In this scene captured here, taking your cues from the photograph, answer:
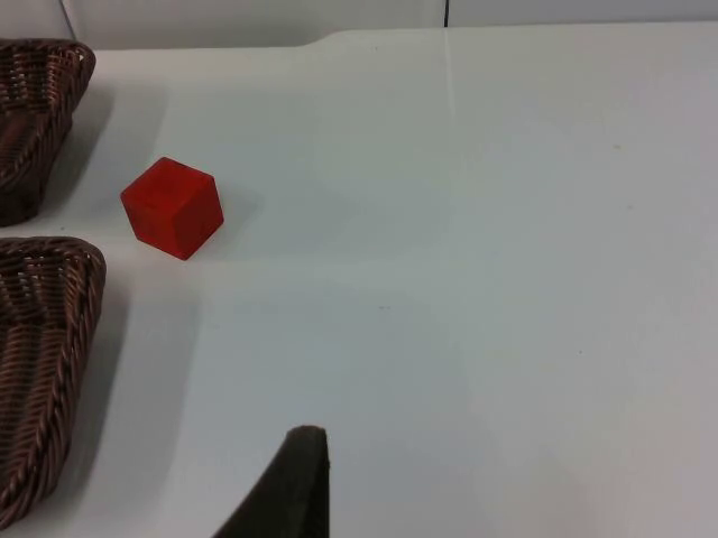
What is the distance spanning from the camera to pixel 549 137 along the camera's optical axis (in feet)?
1.990

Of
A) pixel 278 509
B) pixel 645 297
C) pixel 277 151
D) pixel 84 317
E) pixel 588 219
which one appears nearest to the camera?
pixel 278 509

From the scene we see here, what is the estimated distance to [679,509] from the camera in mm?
390

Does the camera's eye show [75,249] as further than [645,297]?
No

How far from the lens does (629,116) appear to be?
2.039 feet

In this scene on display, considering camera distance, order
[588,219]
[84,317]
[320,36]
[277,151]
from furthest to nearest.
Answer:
[320,36]
[277,151]
[588,219]
[84,317]

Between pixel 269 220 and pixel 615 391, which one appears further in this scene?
pixel 269 220

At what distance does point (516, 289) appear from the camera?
1.627 feet

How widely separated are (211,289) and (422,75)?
0.320m

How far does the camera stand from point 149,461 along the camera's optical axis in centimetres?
41.9

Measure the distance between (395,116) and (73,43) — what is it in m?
0.289

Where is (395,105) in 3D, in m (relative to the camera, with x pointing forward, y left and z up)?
(0.644, -0.035, 0.172)

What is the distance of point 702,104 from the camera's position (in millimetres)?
629

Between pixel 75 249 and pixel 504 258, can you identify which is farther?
pixel 504 258

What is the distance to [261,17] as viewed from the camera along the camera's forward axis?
2.366 ft

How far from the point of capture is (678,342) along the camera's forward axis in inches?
18.20

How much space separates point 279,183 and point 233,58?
0.200m

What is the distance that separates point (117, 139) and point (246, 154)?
0.121m

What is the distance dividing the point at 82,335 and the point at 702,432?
1.234 ft

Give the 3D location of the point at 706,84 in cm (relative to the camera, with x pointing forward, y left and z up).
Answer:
(64.9, -32.8, 19.2)

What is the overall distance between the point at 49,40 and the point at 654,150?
1.745ft

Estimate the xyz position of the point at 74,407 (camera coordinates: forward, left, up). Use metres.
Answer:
(0.387, 0.159, -0.067)

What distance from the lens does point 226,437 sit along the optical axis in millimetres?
428
